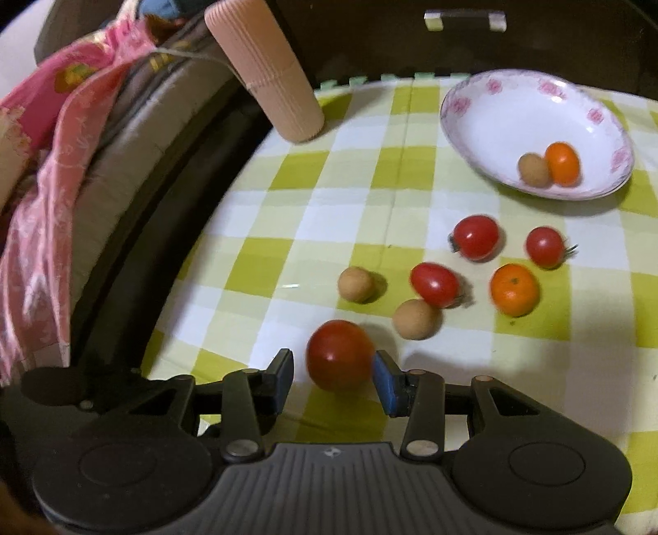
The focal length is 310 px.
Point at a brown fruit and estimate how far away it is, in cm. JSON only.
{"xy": [416, 324], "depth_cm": 17.9}
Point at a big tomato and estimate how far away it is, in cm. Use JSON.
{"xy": [339, 355], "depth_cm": 15.0}
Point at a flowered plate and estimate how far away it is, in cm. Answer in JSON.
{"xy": [494, 103], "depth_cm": 23.7}
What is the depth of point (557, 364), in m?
0.15
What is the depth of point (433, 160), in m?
0.25
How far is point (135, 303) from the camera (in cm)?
26.8
